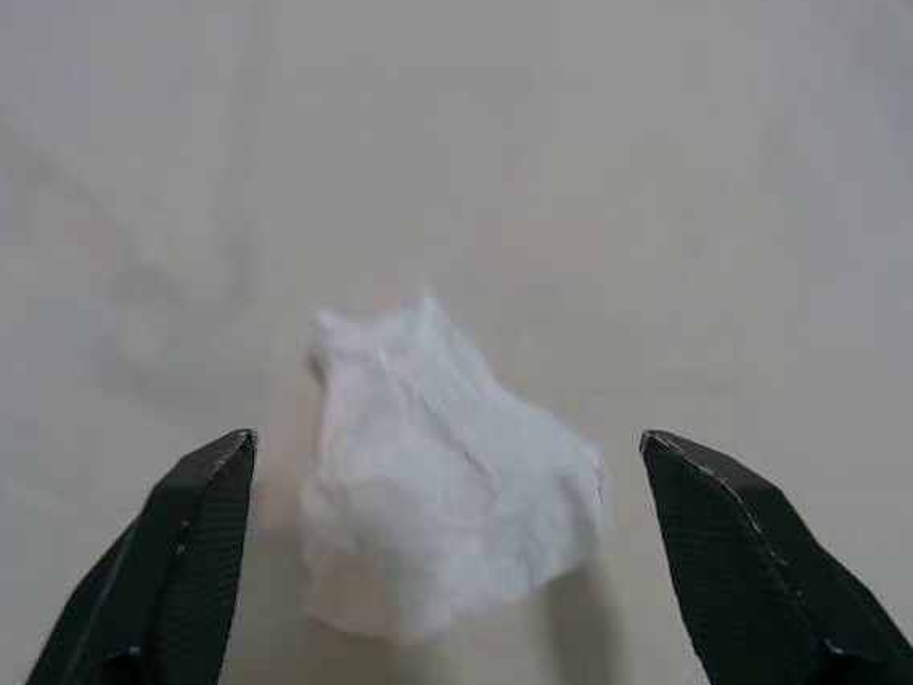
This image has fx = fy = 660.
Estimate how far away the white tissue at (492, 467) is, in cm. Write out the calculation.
Physical size ≈ 6.7 cm
Edge pixels: (314, 473), (602, 464)
Apparent size = √((602 - 314)² + (473 - 464)²) = 288 px
Distance = focal length × physical size / apparent size = 660 × 6.7 / 288 = 15.4 cm
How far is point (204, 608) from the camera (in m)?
0.080
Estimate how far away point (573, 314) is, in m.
0.181
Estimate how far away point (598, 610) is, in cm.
13.9
